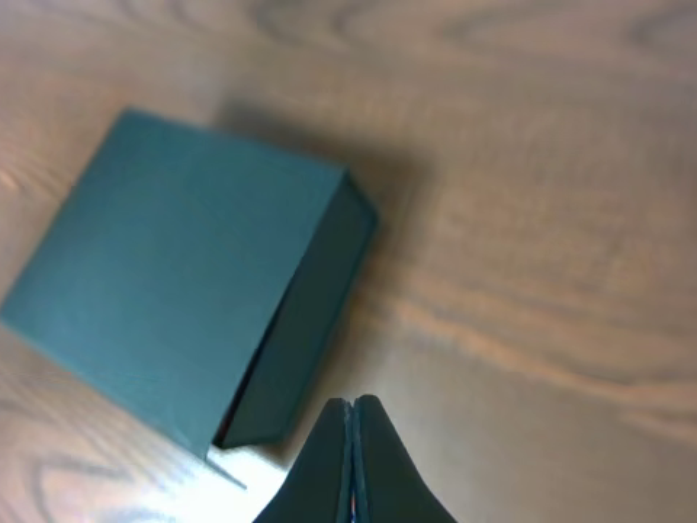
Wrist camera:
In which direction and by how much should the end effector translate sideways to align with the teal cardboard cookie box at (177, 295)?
left: 10.4 centimeters
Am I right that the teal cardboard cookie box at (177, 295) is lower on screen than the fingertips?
no
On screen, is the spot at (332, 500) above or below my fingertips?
below
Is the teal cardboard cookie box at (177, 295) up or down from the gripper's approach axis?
down
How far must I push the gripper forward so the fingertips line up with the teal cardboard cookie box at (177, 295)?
18.2 centimeters
